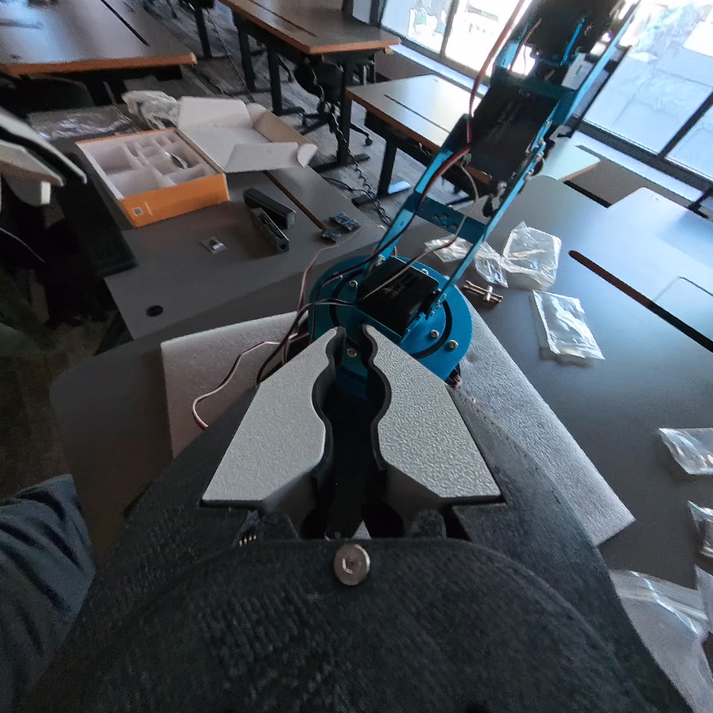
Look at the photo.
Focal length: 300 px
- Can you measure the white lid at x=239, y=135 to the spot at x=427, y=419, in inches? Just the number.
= 54.3
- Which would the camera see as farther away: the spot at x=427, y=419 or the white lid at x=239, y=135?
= white lid at x=239, y=135
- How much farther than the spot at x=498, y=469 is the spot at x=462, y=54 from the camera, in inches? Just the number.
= 121.7
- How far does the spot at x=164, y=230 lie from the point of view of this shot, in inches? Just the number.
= 33.6
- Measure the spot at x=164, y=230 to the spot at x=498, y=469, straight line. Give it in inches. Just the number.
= 41.3
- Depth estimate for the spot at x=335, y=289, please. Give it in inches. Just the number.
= 8.8
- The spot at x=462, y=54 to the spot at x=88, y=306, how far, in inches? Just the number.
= 166.8
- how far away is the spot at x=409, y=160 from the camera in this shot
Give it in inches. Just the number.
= 107.3
